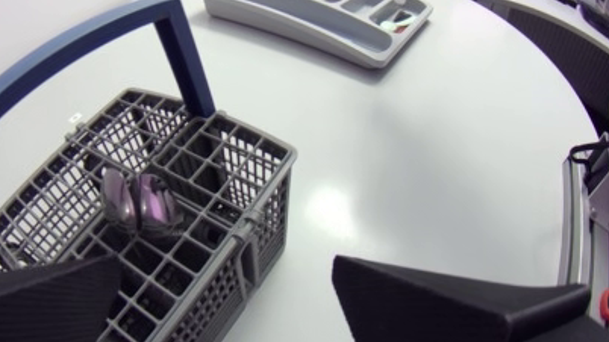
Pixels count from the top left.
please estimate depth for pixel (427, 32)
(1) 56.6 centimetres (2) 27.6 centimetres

(1)

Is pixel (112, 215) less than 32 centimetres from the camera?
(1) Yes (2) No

(1)

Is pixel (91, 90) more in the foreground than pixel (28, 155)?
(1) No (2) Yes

(1)

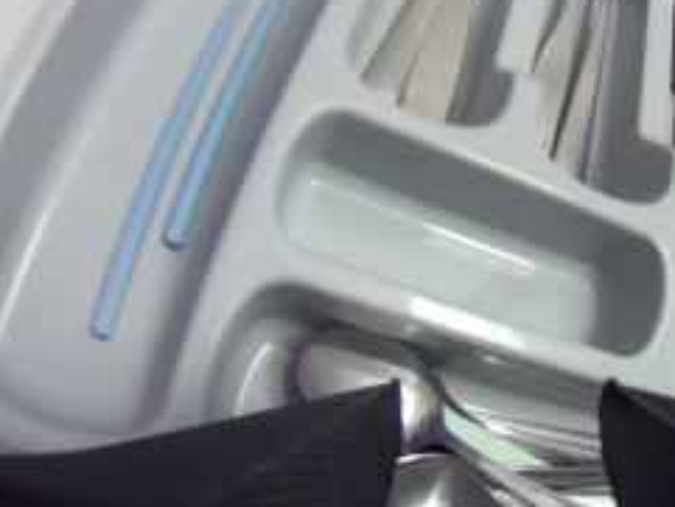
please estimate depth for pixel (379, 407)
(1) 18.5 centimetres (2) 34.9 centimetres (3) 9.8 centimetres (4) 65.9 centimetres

(3)

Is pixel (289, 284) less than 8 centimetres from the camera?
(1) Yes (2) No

(2)

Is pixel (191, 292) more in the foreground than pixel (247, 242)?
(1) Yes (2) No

(2)

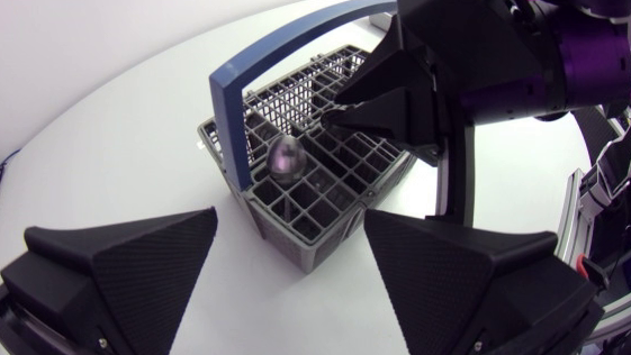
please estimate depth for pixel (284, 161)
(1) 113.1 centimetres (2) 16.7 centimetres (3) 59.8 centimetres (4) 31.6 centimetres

(2)

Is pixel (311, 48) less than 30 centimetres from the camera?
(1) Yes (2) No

(2)

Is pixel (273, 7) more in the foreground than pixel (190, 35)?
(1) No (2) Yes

(1)

